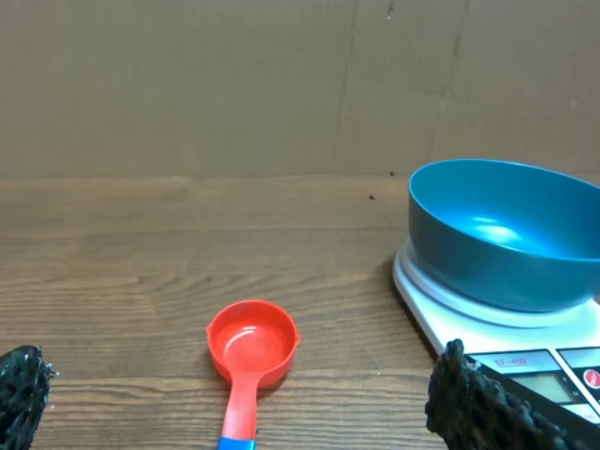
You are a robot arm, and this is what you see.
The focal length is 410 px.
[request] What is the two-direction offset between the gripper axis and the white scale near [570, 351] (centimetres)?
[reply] 23.6 cm to the right and 13.7 cm down
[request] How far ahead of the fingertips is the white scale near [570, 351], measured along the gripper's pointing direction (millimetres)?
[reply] 151 mm
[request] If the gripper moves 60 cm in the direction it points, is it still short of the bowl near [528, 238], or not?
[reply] nope
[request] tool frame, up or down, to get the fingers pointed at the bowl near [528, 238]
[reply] down
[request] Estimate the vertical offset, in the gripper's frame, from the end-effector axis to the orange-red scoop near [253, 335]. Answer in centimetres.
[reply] 14.3 cm down
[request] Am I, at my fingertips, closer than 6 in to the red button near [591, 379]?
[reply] nope
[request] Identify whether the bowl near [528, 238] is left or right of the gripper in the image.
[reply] right
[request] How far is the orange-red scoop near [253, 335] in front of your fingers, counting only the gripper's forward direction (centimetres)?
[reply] 17.5 cm
